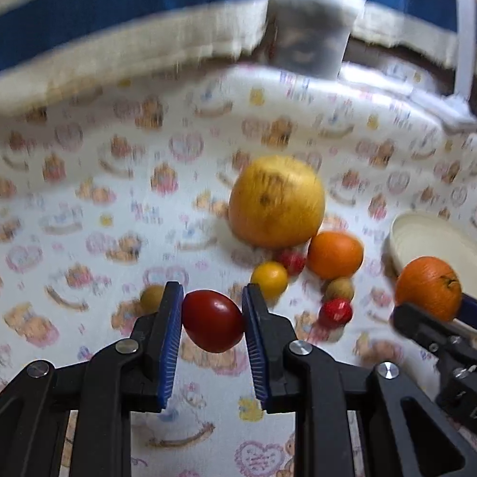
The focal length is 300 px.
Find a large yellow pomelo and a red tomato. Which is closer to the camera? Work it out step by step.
Large yellow pomelo: pixel (278, 196), depth ≈ 22.8 cm
Red tomato: pixel (211, 320), depth ≈ 10.6 cm
Compare the depths: 10.6 < 22.8
Answer: red tomato
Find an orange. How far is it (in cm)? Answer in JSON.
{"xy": [334, 255], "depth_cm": 22.4}
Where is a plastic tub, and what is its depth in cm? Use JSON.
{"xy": [316, 12], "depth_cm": 22.3}
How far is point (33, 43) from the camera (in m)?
0.19
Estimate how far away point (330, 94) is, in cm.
26.4
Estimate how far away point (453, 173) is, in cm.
30.4
